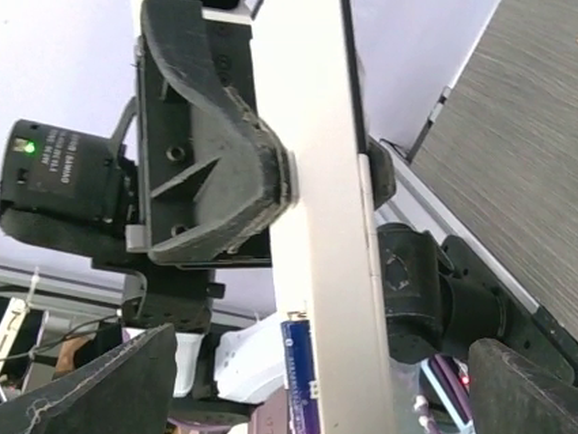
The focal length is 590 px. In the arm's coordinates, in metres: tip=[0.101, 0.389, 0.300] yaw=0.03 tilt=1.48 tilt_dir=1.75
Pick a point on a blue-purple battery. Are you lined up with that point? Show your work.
Blue-purple battery: at (297, 328)
Spot straight below the gripper: (330, 351)
Error right in the picture ≈ -0.009 m
Error up in the picture ≈ 0.009 m
Picture right, in the arm's axes = (cos(yaw), sin(yaw)) = (cos(0.03), sin(0.03)) = (1.000, 0.030)
Picture up, in the arm's axes = (-sin(yaw), cos(yaw)) = (-0.030, 1.000)
Move = error right × picture right + error up × picture up = -0.009 × (1.000, 0.030) + 0.009 × (-0.030, 1.000) = (-0.009, 0.009) m
Goal = tip + move = (0.101, 0.389) + (-0.009, 0.009) = (0.092, 0.398) m
Length of the move = √((-0.009)² + 0.009²) = 0.013 m
Lined up (within 0.02 m)? 0.013 < 0.02, so yes
